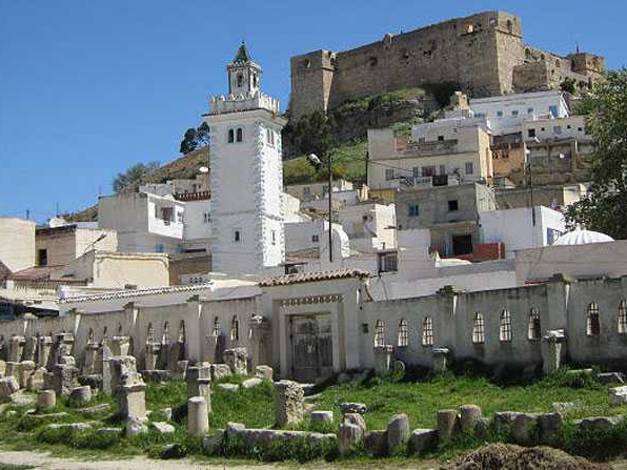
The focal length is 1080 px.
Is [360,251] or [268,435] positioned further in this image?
[360,251]

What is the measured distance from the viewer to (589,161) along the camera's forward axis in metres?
46.5

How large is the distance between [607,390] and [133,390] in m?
10.5

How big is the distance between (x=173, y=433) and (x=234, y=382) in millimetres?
4422

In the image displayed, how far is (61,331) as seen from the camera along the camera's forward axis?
39.4m

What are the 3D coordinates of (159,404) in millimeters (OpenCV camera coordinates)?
(-3807, 4185, 26683)

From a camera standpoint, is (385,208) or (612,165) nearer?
(612,165)

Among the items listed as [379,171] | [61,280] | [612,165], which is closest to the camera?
[612,165]

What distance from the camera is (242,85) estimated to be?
190 ft

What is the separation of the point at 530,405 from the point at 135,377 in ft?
31.7

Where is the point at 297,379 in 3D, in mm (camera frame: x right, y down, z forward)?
(-461, 4079, 30522)

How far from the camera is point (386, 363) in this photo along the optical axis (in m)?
28.0

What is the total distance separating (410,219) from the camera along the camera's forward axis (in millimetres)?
51640

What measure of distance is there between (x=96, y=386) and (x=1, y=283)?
18305 mm

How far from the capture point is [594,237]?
107ft

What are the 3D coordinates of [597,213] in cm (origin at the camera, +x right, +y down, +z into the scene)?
(1115, -83, 4229)

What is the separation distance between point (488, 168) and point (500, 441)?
63308 mm

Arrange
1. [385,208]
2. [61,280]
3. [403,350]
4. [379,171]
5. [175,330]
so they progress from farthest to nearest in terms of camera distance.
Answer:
[379,171] > [385,208] > [61,280] > [175,330] > [403,350]

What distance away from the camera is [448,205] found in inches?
1992

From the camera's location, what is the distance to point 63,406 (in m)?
27.7

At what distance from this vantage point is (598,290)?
25008 millimetres

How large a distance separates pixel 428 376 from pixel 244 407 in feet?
15.4

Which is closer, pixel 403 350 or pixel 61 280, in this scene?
pixel 403 350
